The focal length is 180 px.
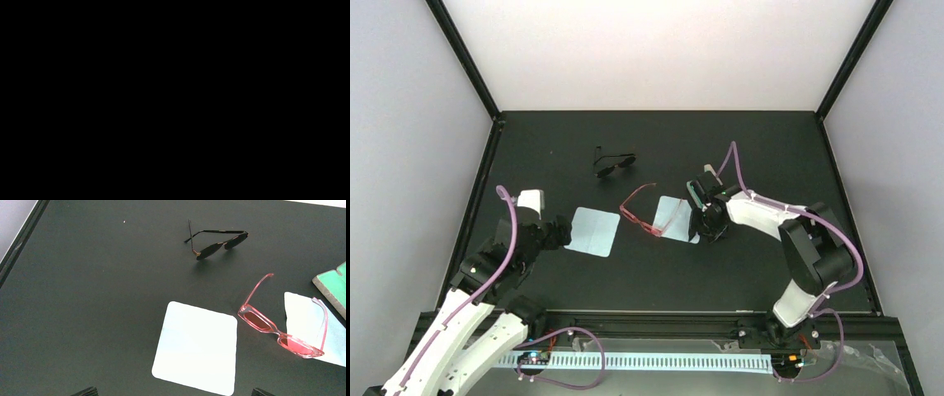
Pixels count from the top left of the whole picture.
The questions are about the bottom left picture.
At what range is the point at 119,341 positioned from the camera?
29.5cm

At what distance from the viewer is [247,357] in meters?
0.308

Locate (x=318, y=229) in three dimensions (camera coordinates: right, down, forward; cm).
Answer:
(42.3, -20.6, 51.5)

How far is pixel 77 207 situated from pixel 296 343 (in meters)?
0.559

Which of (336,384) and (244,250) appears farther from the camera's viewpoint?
(244,250)

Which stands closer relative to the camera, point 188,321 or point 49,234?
point 188,321

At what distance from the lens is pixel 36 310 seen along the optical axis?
0.996ft

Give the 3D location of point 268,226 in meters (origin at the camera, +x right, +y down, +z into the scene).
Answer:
(0.265, -0.204, 0.493)

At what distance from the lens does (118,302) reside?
328 mm

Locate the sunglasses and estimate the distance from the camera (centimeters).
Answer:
(259,320), 31.9 centimeters

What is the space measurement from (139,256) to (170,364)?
0.758 ft

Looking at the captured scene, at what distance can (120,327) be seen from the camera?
0.306 metres

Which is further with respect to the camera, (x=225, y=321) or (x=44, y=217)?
(x=44, y=217)

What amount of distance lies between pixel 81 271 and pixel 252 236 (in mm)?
423

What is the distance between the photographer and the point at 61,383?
25.7cm

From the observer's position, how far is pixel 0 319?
290mm

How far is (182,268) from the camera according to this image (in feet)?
1.256

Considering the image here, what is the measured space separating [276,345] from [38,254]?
1.635ft
